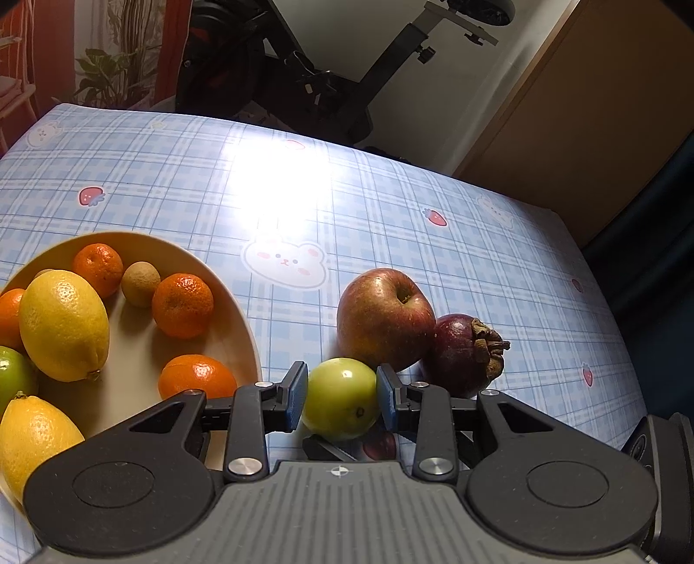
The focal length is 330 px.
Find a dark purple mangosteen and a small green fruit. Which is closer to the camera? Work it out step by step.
Dark purple mangosteen: pixel (464, 353), depth: about 19.0 cm
Small green fruit: pixel (341, 401), depth: about 14.5 cm
Depths: 14.5 < 19.0
Answer: small green fruit
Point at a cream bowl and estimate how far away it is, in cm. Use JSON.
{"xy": [237, 323], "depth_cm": 17.8}
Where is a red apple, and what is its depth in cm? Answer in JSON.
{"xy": [384, 319], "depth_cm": 17.9}
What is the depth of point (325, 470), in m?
0.060
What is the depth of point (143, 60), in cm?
57.4
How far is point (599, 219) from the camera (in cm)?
49.2
